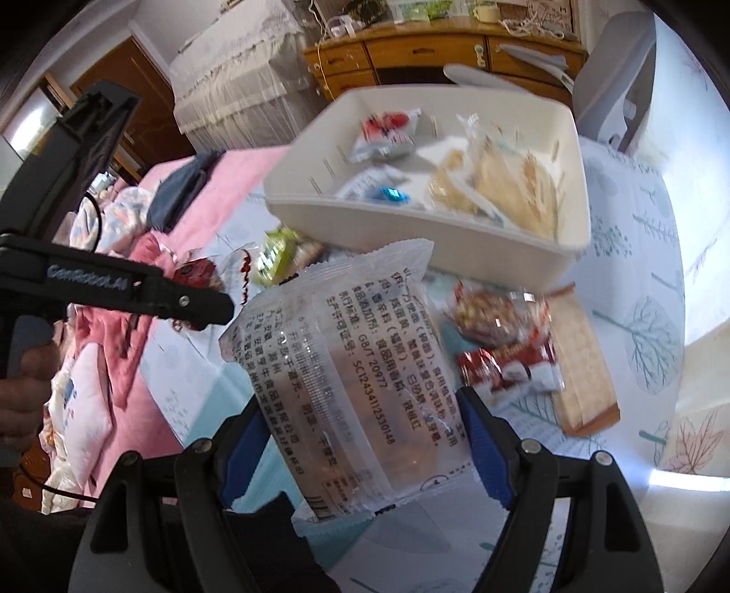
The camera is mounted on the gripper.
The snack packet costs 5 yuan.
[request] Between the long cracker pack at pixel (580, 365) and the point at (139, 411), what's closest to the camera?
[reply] long cracker pack at pixel (580, 365)
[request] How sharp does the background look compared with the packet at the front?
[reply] Softer and a bit blurry
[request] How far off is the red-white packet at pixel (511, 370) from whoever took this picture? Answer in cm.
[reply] 19.2
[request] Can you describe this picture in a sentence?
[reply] A black gripper holds a clear food packet with printed Chinese text above a leaf-patterned surface, with a white bin and other snack packets behind it in a bedroom.
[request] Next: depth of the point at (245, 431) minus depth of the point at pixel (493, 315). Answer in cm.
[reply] -12.3
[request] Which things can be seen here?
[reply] A black gripper, several wrapped snacks, a white bin, a leaf-print cloth, pink bedding, a wooden desk and a grey chair.
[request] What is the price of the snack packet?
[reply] 5 yuan
